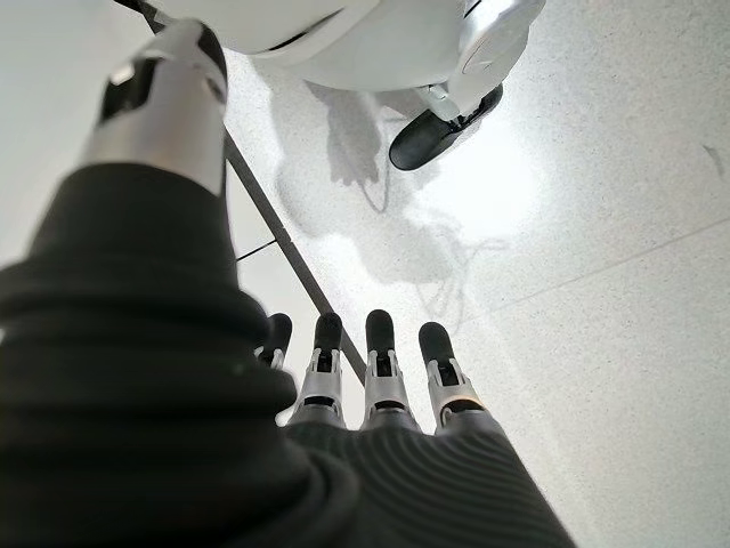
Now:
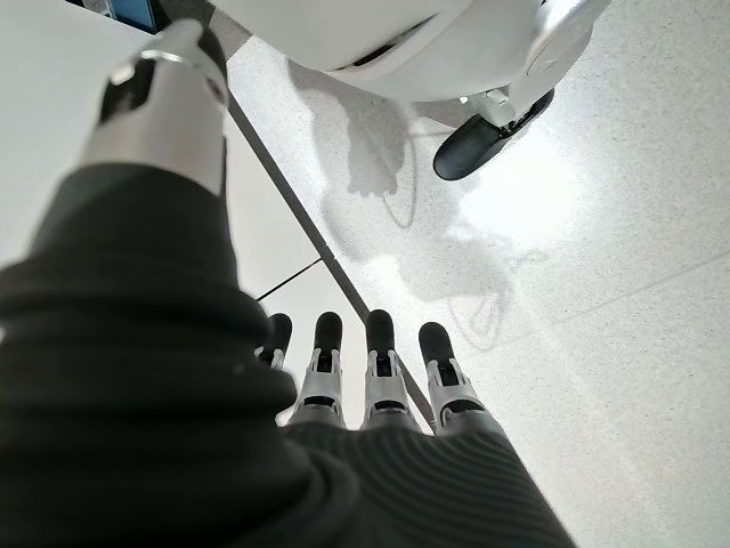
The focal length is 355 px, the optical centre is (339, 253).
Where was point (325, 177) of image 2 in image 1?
[283, 158]
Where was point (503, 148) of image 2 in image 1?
[454, 143]
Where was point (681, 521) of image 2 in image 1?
[596, 493]
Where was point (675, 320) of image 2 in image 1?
[597, 310]
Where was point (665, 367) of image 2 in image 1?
[586, 353]
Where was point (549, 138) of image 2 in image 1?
[496, 136]
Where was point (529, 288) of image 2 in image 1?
[472, 277]
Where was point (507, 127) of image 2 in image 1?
[456, 122]
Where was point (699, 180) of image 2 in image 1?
[626, 184]
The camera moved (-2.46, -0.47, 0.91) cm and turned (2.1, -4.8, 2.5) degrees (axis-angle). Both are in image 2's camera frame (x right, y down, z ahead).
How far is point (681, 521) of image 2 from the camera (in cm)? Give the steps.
In image 1: (596, 493)
Lens distortion: too large to triangulate
Depth by eye ≈ 57.7 cm
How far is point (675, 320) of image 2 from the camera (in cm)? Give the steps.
In image 1: (597, 310)
Lens distortion: too large to triangulate
Depth by eye ≈ 52.3 cm
